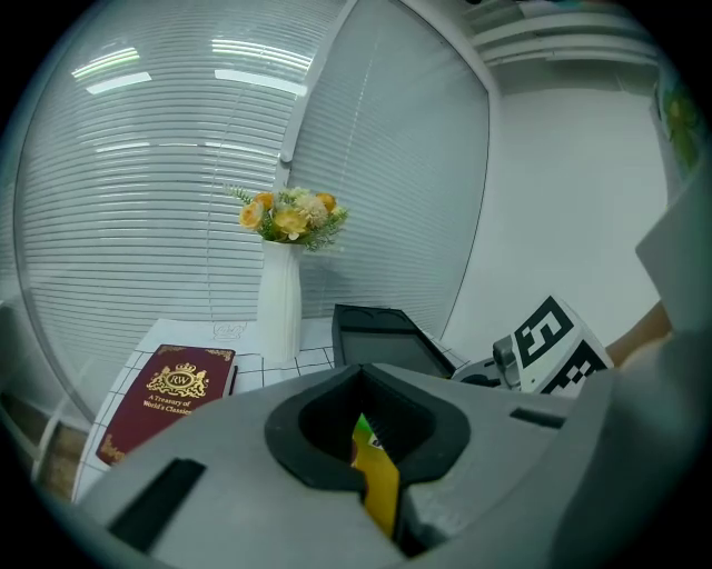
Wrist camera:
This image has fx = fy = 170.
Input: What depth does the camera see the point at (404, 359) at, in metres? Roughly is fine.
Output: 0.30m
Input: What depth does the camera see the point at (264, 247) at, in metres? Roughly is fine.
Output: 0.26m
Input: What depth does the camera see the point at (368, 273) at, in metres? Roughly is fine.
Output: 0.61m
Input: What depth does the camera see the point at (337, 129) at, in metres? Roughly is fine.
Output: 0.38m
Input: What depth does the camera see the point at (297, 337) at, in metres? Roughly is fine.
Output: 0.32m
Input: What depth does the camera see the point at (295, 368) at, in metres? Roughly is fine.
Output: 0.30m
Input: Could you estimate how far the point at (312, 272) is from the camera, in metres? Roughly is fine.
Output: 0.50m
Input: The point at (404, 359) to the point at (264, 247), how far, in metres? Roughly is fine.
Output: 0.33m
